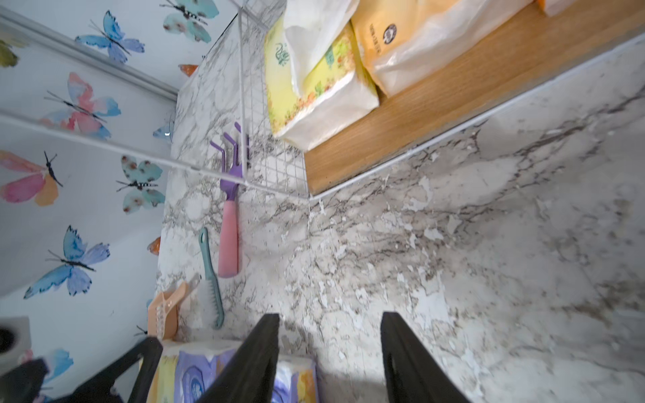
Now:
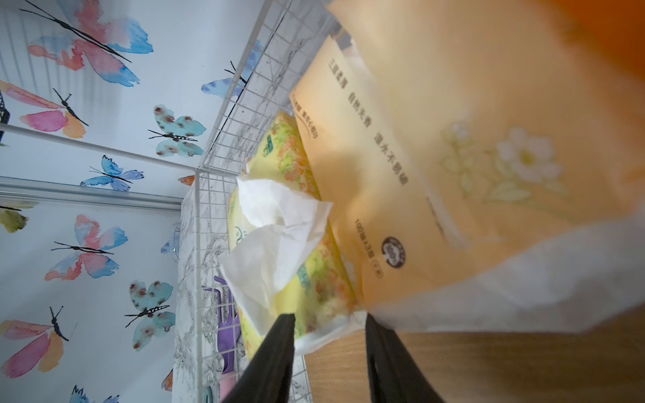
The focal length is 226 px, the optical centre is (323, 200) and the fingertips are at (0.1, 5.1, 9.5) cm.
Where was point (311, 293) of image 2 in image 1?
[334, 64]
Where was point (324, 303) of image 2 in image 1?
[340, 68]
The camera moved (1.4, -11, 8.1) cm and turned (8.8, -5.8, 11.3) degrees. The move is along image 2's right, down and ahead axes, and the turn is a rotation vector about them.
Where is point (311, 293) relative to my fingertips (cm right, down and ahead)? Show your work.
In image 1: (334, 64)
Lens distortion: small, but non-square pixels can throw off triangulation
Depth ≈ 10.1 cm
Right of the camera ≈ -0.5 cm
Down from the camera ≈ 3.9 cm
From the fingertips = (right, down, depth) - fingertips = (-0.5, 3.9, 10.1) - (0.1, 5.1, 9.5) = (-0.6, -1.2, 0.6) cm
Between the fingers? maybe
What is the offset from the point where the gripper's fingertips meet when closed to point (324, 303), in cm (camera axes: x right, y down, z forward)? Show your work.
In image 1: (340, 68)
Lens distortion: small, but non-square pixels can throw off triangulation
Depth ≈ 9.6 cm
Right of the camera ≈ 0.0 cm
Down from the camera ≈ 4.1 cm
From the fingertips = (right, down, depth) - fingertips = (0.0, 4.1, 9.6) - (0.1, 5.1, 9.5) = (-0.1, -1.0, 0.1) cm
Between the fingers? maybe
